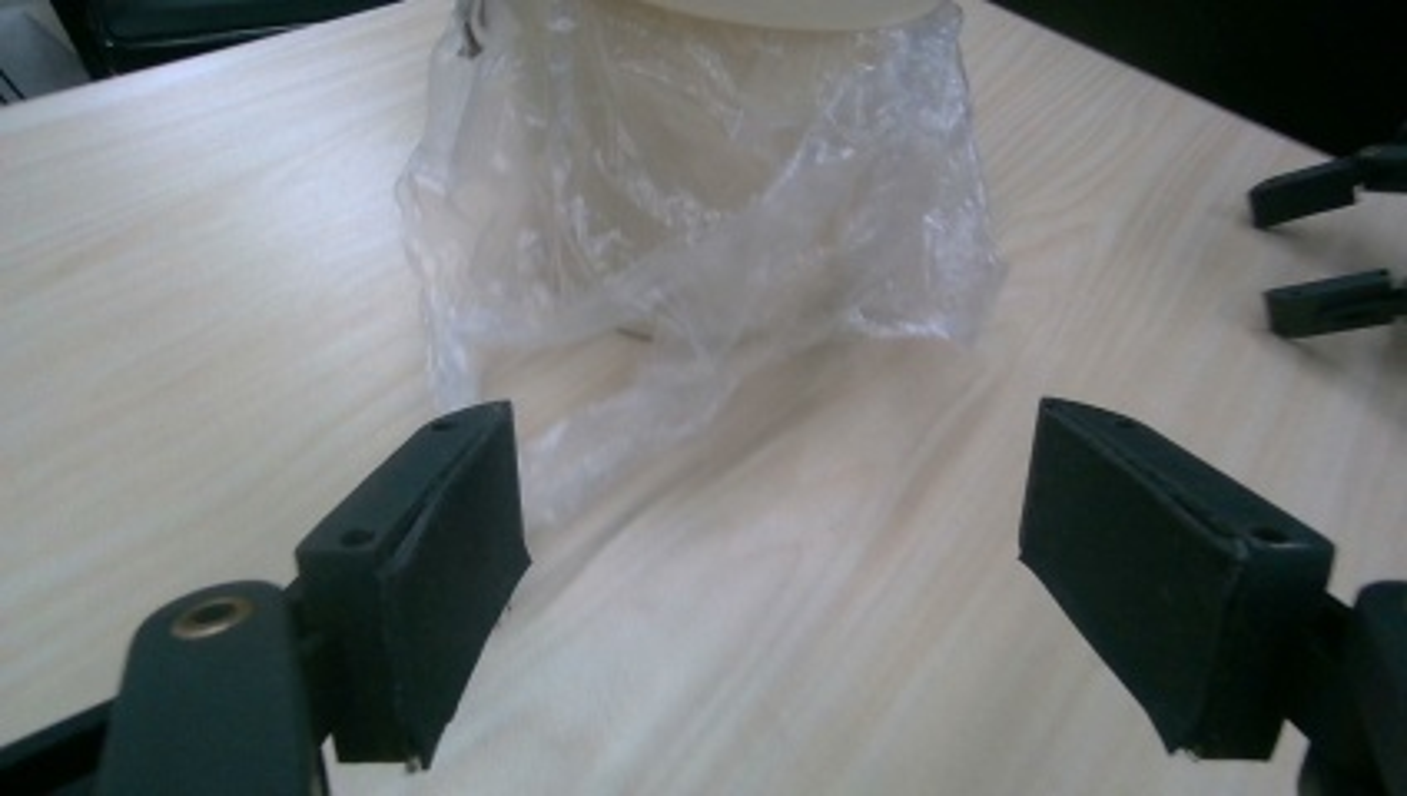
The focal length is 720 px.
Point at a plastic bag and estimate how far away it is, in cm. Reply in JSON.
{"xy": [691, 184], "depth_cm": 18.9}
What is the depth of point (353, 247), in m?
0.28
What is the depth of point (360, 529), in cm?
6.8
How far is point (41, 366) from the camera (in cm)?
22.9
